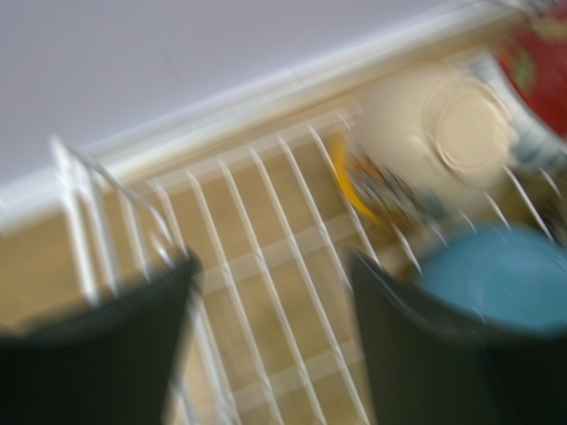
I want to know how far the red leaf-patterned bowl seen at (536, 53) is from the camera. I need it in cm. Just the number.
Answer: 23.0
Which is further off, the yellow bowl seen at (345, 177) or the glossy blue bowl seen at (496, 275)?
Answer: yellow bowl
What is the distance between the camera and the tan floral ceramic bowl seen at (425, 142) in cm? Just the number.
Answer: 19.8
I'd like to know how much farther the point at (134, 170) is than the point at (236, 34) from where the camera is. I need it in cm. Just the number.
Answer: 4.5
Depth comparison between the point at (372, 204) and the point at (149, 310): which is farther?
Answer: point at (372, 204)
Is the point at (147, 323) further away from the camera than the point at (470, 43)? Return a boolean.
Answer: false
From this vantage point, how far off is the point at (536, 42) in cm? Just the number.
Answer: 23.2
